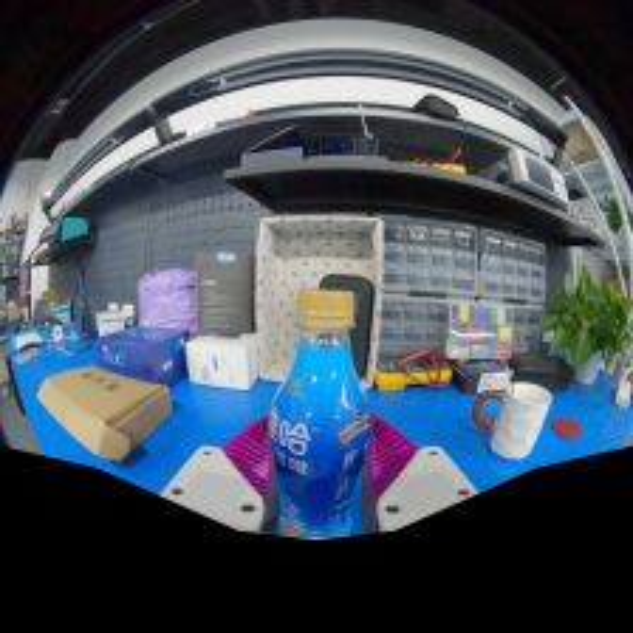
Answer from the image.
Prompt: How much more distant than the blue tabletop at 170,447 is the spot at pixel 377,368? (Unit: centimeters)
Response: 26.4

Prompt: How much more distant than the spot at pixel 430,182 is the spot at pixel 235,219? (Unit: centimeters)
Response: 32.5

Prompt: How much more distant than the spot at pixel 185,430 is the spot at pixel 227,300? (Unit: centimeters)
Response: 24.1

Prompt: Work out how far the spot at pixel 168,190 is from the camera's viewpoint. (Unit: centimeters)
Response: 76.2

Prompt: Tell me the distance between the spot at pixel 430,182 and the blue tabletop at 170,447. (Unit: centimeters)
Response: 65.6

